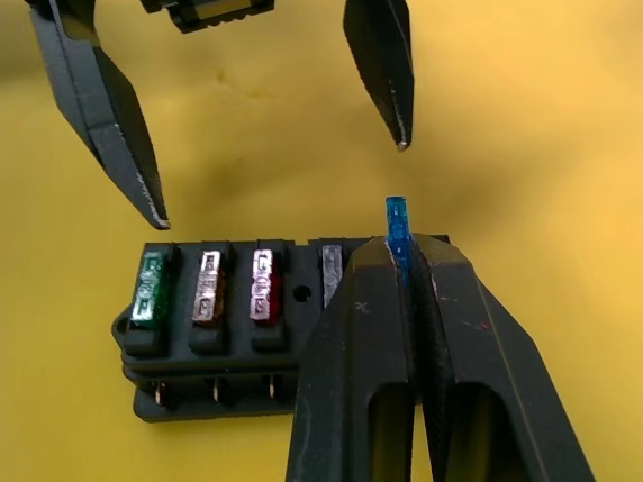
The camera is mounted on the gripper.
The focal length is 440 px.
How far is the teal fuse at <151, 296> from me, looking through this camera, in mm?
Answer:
I'd say 116 millimeters.
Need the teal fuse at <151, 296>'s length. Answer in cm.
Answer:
I'd say 2.1 centimeters.
